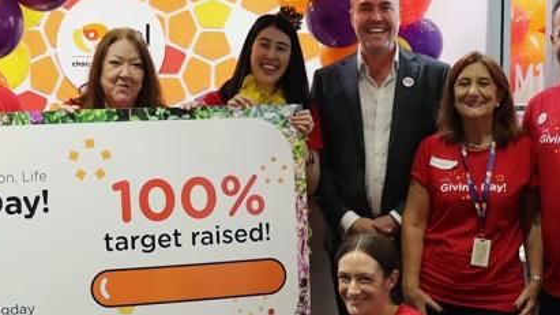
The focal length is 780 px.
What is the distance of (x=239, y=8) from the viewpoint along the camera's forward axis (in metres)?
5.85

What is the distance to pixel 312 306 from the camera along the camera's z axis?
2.80m

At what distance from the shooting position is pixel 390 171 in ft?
7.99

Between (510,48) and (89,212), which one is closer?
(89,212)

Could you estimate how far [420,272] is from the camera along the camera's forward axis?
229 cm

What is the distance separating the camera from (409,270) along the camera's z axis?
2296 millimetres

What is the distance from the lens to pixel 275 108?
7.40 ft

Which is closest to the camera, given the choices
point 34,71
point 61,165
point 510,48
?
point 61,165

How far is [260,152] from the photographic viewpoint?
2.24 meters

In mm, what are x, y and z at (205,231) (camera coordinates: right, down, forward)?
(-214, 210, 2202)

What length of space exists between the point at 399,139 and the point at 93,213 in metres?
0.96

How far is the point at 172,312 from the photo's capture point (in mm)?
2177

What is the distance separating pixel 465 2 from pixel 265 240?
84.7 inches

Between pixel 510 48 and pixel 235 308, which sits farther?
pixel 510 48

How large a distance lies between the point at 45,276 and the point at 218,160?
0.59 meters

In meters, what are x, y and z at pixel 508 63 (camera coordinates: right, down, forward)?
(0.94, -0.39, 3.34)

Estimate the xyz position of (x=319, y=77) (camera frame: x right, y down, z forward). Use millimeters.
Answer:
(128, -264, 2592)

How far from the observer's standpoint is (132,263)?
2.17 m

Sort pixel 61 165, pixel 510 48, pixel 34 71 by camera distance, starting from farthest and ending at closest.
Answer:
pixel 34 71 → pixel 510 48 → pixel 61 165

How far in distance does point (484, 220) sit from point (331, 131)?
557 millimetres

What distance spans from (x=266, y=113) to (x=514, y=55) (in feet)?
4.86

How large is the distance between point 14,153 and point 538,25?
2.11m
